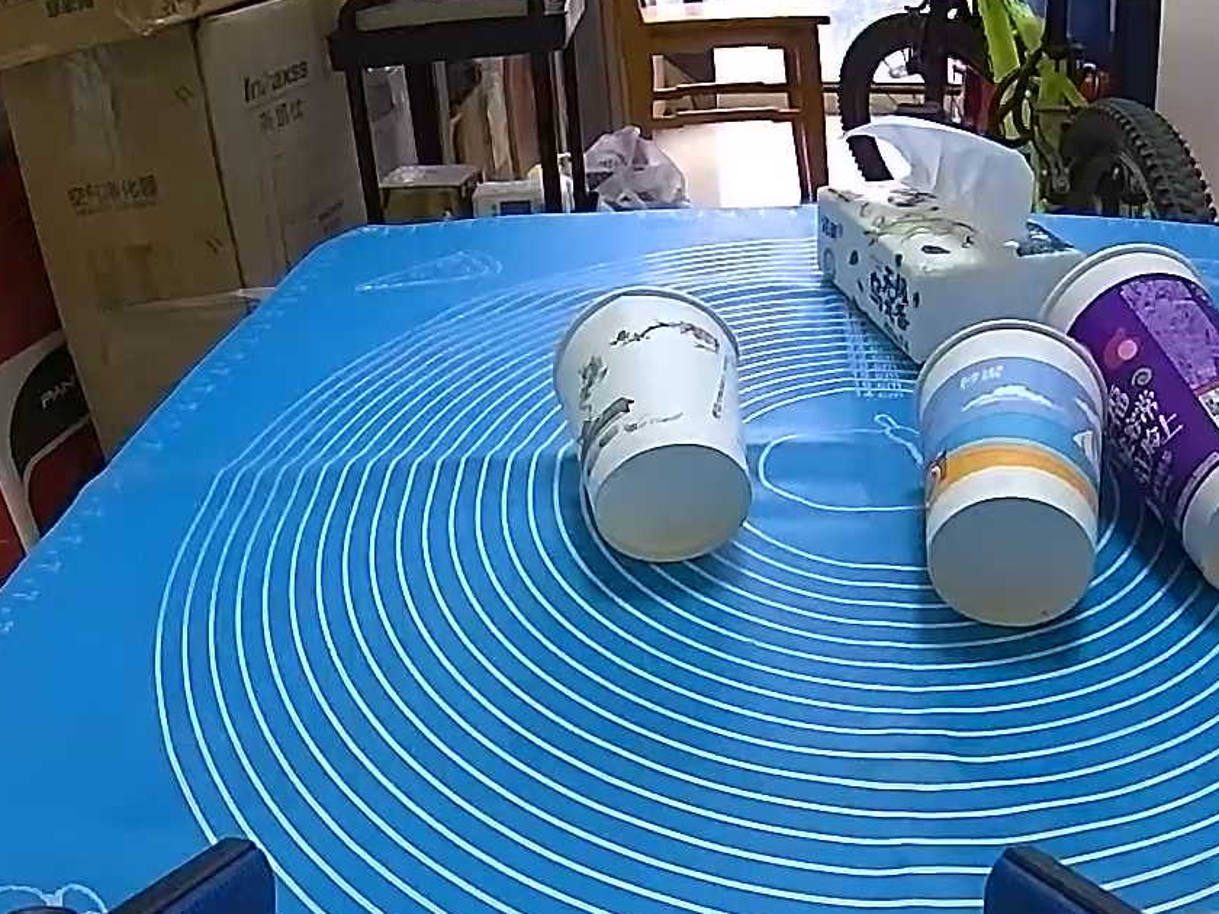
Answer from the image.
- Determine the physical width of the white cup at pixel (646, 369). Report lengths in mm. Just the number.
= 54
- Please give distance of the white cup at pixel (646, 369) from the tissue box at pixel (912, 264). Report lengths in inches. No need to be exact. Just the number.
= 7
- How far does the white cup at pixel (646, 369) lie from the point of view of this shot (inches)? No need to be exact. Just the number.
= 14
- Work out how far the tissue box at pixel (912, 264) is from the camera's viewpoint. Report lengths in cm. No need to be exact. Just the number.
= 44
